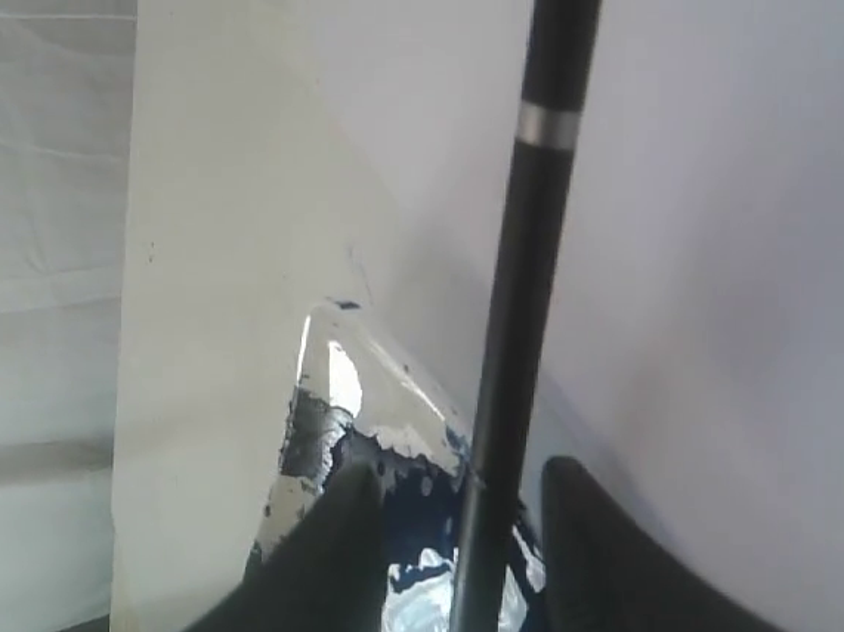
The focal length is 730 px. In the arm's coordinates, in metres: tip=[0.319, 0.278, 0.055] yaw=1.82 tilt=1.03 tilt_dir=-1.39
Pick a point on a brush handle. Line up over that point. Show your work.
Brush handle: pixel (562, 22)
Going straight down, the gripper lands at: (671, 456)
Error right in the picture ≈ 0.003 m
Error up in the picture ≈ 0.078 m
Picture right, in the arm's axes = (cos(yaw), sin(yaw)) = (cos(1.82), sin(1.82)) = (-0.247, 0.969)
Picture up, in the arm's axes = (-sin(yaw), cos(yaw)) = (-0.969, -0.247)
Move = error right × picture right + error up × picture up = 0.003 × (-0.247, 0.969) + 0.078 × (-0.969, -0.247) = (-0.076, -0.016) m
Goal = tip + move = (0.319, 0.278) + (-0.076, -0.016) = (0.243, 0.262) m
Length of the move = √((-0.076)² + (-0.016)²) = 0.078 m
Lined up already (within 0.02 m)? 0.078 ≥ 0.02, so no
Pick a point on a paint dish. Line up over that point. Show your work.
Paint dish: pixel (368, 406)
Going straight down, the gripper lands at: (671, 456)
Error right in the picture ≈ -0.117 m
Error up in the picture ≈ -0.032 m (measured in the arm's xy plane; from this camera angle, the point appears above the landing spot)
Picture right, in the arm's axes = (cos(yaw), sin(yaw)) = (cos(1.82), sin(1.82)) = (-0.247, 0.969)
Picture up, in the arm's axes = (-sin(yaw), cos(yaw)) = (-0.969, -0.247)
Move = error right × picture right + error up × picture up = -0.117 × (-0.247, 0.969) + (-0.032) × (-0.969, -0.247) = (0.060, -0.105) m
Goal = tip + move = (0.319, 0.278) + (0.060, -0.105) = (0.379, 0.173) m
Length of the move = √(0.060² + (-0.105)²) = 0.121 m
Lined up already (within 0.02 m)? 0.121 ≥ 0.02, so no
